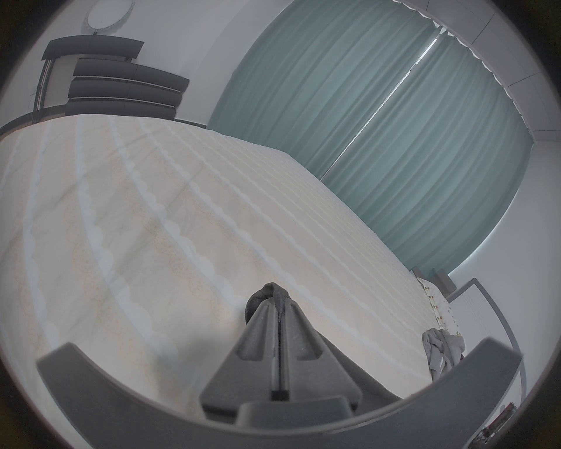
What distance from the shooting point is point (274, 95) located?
124.6 centimetres

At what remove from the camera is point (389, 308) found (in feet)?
1.021

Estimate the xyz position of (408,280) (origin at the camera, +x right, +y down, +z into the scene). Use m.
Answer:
(0.771, 0.336, 0.701)

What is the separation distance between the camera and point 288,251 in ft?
0.787

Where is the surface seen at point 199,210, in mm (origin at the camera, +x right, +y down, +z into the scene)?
(-108, -19, 188)

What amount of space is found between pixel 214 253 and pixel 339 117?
4.836 feet

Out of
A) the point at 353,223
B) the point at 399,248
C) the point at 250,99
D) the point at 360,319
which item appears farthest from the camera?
the point at 250,99

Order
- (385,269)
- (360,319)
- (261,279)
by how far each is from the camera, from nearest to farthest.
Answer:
1. (261,279)
2. (360,319)
3. (385,269)

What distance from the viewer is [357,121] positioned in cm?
104.9

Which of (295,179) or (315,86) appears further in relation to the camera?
(315,86)

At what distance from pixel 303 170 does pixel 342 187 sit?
502mm

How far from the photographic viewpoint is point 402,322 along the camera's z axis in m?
0.298

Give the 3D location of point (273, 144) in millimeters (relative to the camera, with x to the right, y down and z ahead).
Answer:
(-66, -809, 1420)

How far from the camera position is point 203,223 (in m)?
0.178

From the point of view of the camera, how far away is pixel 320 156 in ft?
4.198

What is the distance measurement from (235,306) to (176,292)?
55 mm

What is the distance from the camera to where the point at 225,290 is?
0.135m

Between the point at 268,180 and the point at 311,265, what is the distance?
0.918 ft

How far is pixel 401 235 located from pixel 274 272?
149.2 centimetres

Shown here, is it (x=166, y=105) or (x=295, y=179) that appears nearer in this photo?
(x=295, y=179)

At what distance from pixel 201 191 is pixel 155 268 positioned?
14.3 centimetres

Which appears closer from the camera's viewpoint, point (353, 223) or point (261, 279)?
point (261, 279)

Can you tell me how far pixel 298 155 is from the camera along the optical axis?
4.450 ft
